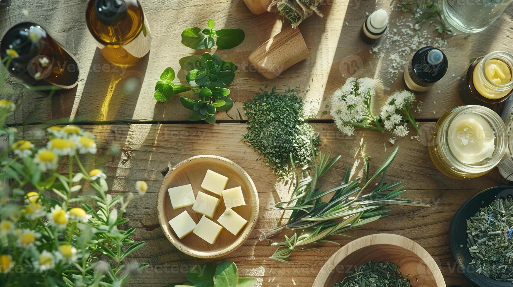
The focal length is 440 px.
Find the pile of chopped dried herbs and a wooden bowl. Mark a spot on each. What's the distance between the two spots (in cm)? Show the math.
Pile of chopped dried herbs: pixel (279, 129), depth: about 49.8 cm
Wooden bowl: pixel (196, 179), depth: about 50.7 cm
Offset across the image: about 11.1 cm
Depth offset = 50.7 - 49.8 = 0.9 cm
Distance = sqrt(offset across the image^2 + depth offset^2) = sqrt(11.1^2 + 0.9^2) = 11.1 cm
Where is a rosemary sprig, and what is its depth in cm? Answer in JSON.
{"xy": [335, 209], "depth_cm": 47.8}
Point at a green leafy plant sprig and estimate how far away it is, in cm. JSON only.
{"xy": [208, 86], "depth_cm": 48.0}
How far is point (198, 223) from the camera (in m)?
0.49
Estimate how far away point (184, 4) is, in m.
0.53
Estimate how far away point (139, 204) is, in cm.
50.6
